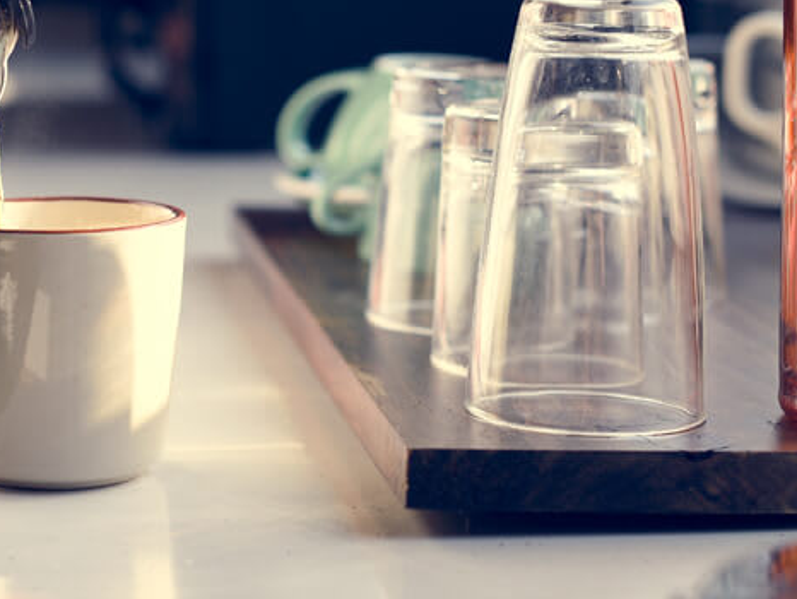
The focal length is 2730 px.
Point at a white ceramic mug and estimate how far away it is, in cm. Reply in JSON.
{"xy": [41, 332], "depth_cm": 94.2}
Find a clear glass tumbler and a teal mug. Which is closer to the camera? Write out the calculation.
Clear glass tumbler: at (594, 226), depth ≈ 95.2 cm
Teal mug: at (346, 137), depth ≈ 127.8 cm
Depths: 95.2 < 127.8
Closer: clear glass tumbler
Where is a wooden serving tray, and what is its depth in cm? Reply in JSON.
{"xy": [543, 462], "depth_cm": 89.3}
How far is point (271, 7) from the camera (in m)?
1.775
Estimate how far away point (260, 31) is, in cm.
177.5
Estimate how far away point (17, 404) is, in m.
0.947
